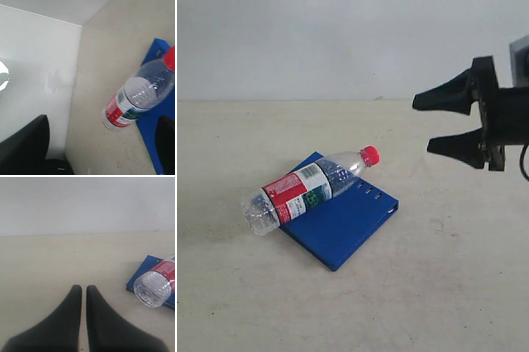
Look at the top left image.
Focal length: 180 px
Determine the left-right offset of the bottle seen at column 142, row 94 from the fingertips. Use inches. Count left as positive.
-2.4

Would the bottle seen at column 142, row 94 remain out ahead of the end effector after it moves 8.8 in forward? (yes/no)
No.

